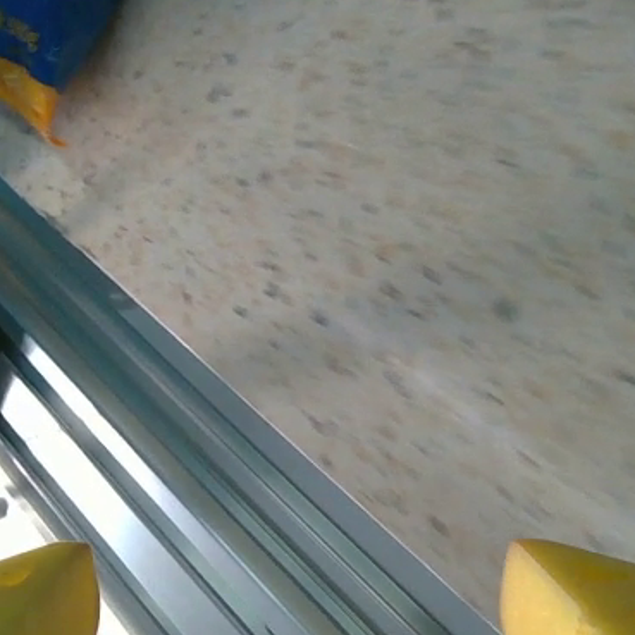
Say how the jaws should travel, in their own frame, to arrive at the metal rail. Reply in plain English.
Roughly 0 in left, 3 in down and 3 in forward.
